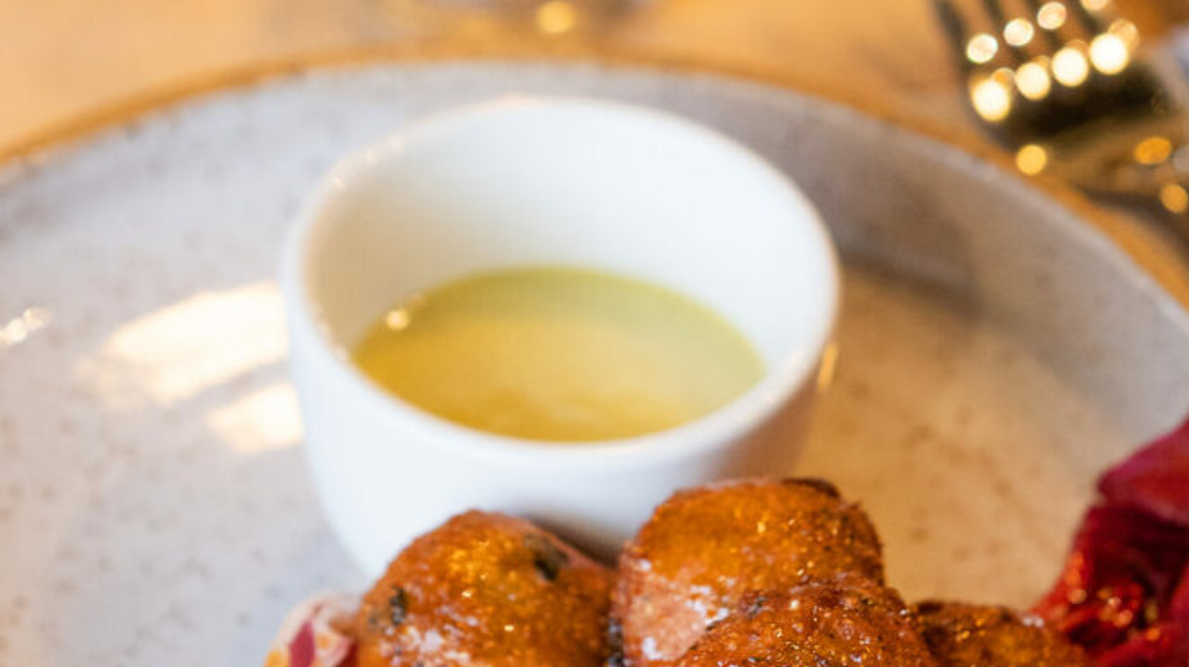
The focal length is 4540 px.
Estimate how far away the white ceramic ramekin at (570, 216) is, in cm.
58.0
